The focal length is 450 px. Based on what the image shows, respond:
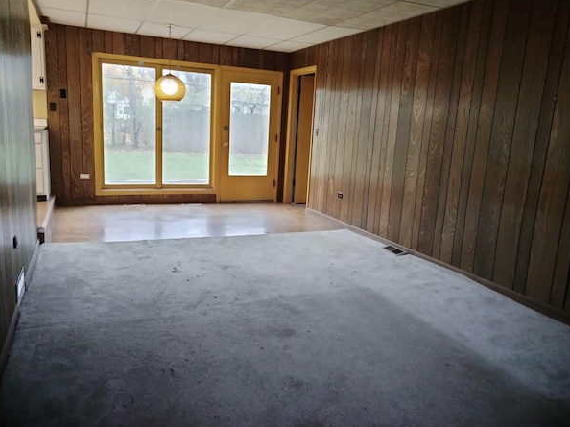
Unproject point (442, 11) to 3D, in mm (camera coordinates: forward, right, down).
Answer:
(4120, 1462, -1876)

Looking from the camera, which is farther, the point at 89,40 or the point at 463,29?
the point at 89,40

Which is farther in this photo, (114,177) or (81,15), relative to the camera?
(114,177)

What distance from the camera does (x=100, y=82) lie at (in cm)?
618

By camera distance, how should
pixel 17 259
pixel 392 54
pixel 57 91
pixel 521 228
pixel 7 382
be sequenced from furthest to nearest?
pixel 57 91
pixel 392 54
pixel 521 228
pixel 17 259
pixel 7 382

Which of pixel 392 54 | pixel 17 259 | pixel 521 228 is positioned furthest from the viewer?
pixel 392 54

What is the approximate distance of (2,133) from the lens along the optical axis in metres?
2.41

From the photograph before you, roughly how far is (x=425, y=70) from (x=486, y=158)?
3.82 ft

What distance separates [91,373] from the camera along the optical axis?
2.19 metres

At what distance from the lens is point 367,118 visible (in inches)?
207

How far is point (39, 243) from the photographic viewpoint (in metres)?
4.19

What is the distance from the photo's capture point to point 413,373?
237 cm

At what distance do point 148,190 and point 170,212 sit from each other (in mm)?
810

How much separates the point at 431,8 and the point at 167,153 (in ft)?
14.0

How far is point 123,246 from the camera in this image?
4.34m

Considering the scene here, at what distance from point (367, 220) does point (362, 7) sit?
2.32 meters

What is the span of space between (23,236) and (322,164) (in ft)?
13.1

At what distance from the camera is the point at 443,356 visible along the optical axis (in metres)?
2.58

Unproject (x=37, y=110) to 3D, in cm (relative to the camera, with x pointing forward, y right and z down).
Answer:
(591, -329, -137)

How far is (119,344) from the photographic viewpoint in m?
2.48

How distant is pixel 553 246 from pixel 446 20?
2229 millimetres

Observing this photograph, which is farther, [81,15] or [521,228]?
[81,15]

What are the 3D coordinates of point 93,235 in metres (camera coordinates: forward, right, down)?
(4.70, -2.03, 0.23)
